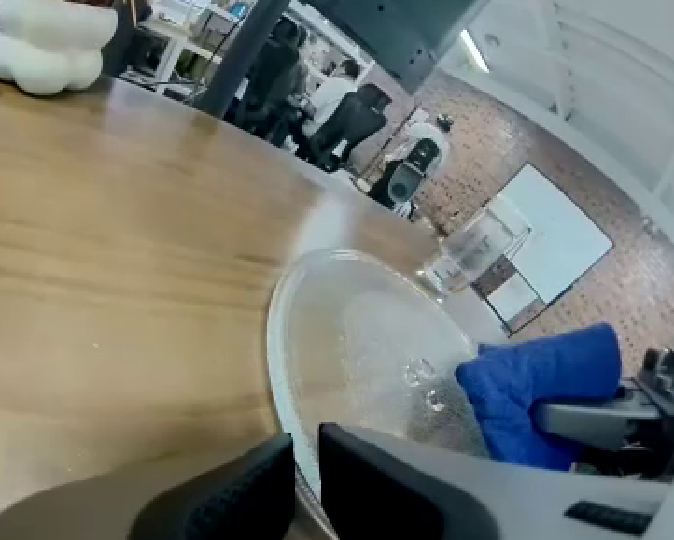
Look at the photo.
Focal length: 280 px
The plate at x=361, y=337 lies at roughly 187 millimeters from the camera.
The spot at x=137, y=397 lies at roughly 77 millimeters from the camera.
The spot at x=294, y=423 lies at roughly 107 millimeters from the camera.
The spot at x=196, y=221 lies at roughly 167 millimeters from the camera.
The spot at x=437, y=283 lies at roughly 417 millimeters from the camera.
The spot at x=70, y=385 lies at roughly 64 millimeters from the camera.
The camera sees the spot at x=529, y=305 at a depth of 2982 millimeters.
